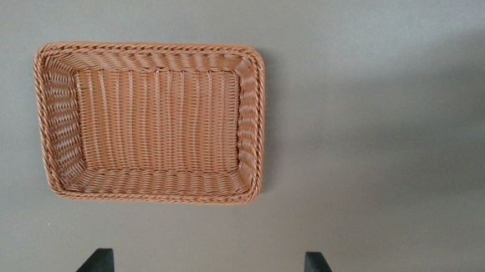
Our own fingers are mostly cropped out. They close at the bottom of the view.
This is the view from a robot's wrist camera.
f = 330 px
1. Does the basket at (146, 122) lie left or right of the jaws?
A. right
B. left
B
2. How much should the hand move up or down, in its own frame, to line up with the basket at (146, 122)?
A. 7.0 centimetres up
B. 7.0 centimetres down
A
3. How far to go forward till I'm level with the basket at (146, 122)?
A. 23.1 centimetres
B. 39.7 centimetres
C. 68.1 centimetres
B
